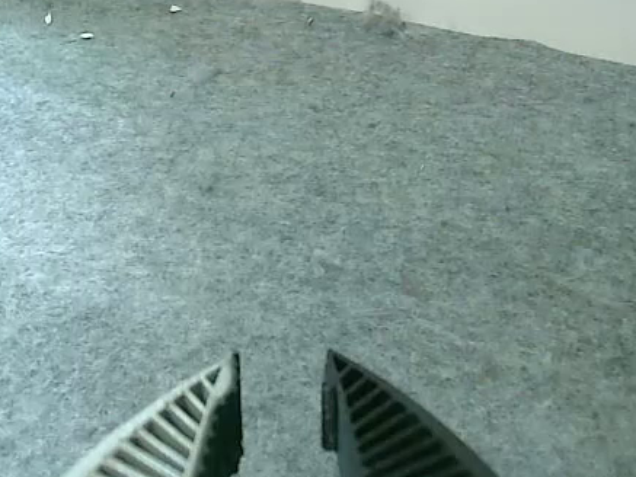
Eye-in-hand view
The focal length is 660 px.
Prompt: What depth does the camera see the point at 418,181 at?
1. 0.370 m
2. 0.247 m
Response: 1

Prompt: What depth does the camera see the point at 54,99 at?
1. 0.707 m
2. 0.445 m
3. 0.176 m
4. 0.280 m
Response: 2

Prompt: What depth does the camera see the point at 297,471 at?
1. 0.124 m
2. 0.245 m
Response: 2

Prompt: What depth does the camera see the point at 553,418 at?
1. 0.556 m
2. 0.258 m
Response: 2

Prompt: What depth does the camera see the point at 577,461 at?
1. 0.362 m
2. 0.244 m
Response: 2

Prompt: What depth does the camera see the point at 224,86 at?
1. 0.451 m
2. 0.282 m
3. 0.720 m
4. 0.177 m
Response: 1

